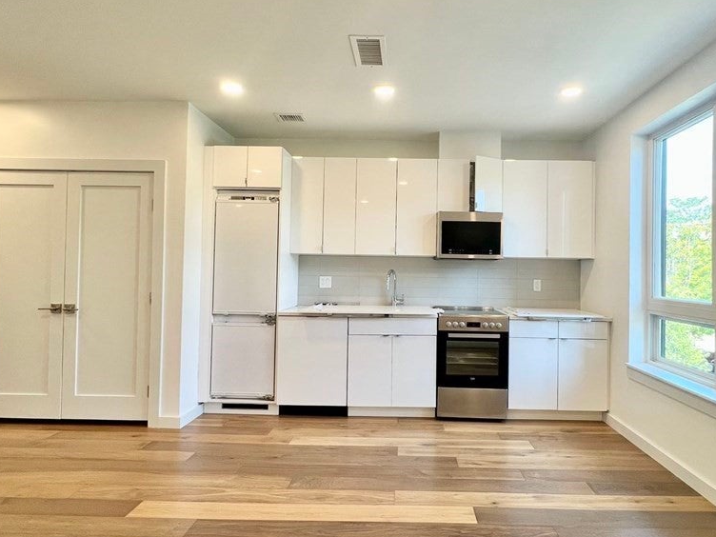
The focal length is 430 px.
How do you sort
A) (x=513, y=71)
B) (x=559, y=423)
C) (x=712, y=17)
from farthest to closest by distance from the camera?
(x=559, y=423) → (x=513, y=71) → (x=712, y=17)

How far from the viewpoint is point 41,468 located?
292 centimetres

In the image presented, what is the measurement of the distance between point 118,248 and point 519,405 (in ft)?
11.8

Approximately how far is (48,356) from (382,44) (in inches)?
139

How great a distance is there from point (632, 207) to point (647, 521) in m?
2.19

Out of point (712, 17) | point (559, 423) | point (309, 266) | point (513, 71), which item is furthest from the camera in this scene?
point (309, 266)

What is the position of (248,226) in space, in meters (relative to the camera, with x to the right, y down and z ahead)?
(-0.94, -0.38, 3.86)

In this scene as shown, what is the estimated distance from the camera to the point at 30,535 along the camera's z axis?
2.20 metres

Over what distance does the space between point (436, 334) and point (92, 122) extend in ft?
10.9

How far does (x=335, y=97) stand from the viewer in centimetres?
336

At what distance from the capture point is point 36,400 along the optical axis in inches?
148

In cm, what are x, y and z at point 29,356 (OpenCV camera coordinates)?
(-263, 70, 376)

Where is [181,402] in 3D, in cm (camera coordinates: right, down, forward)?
(-139, 107, 362)

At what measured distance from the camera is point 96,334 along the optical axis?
3.69 meters

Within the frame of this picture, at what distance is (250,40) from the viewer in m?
2.57

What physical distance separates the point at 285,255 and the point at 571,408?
9.35 ft

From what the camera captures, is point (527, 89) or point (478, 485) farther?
point (527, 89)

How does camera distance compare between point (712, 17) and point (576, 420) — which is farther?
point (576, 420)

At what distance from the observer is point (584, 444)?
3.09 meters

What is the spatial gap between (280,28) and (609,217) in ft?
9.79

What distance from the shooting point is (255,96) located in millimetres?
3442

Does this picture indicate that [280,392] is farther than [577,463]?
Yes

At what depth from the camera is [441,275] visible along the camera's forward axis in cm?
432
